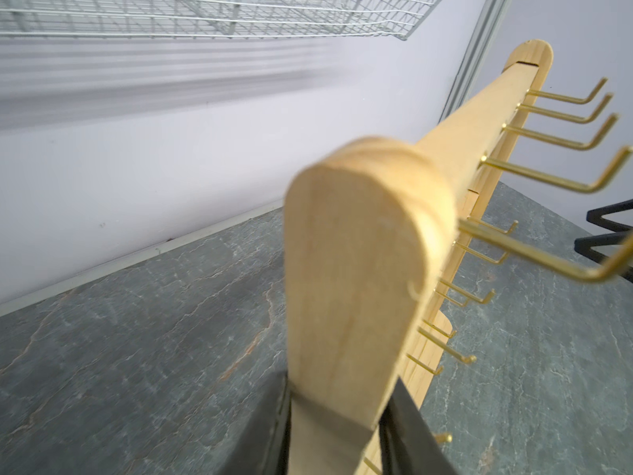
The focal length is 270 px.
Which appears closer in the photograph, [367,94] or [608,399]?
[608,399]

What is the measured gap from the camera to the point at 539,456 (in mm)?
260

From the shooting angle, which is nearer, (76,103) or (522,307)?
(76,103)

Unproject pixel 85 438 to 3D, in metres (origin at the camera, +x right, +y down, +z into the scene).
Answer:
(-0.202, 0.164, 0.246)

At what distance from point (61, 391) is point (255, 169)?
340 millimetres

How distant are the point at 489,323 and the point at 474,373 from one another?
0.080 metres

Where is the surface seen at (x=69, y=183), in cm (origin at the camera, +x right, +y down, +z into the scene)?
(-28.1, -5.8, 31.9)

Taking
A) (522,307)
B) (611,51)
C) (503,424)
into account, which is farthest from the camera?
(611,51)

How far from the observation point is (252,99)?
392 millimetres

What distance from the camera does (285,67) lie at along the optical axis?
15.57 inches

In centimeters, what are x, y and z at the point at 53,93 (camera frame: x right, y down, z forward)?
(-25.7, -13.3, 27.3)

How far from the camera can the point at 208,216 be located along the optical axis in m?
0.448

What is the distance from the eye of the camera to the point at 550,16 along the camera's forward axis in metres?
0.515

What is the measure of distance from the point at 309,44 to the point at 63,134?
32.4cm

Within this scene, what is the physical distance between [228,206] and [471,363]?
0.415m

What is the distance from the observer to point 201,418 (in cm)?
26.1

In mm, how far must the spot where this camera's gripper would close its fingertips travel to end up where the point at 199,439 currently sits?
226

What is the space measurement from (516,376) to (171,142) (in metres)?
0.514

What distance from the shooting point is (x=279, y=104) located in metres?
0.420

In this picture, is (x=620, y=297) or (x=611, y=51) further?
(x=611, y=51)

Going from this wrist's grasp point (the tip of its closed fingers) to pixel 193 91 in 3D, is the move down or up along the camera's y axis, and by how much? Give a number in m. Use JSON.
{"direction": "up", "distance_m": 0.222}

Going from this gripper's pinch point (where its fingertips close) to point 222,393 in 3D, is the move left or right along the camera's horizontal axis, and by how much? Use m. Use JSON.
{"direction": "left", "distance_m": 0.099}

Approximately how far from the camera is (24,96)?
0.263m

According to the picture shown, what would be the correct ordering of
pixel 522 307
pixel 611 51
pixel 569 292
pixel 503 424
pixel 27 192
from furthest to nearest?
pixel 611 51, pixel 569 292, pixel 522 307, pixel 27 192, pixel 503 424

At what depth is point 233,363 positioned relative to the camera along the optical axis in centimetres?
29.6

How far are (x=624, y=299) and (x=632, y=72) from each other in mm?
389

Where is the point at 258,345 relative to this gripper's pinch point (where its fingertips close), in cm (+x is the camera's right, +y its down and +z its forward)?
(-7.1, 6.7, 21.6)
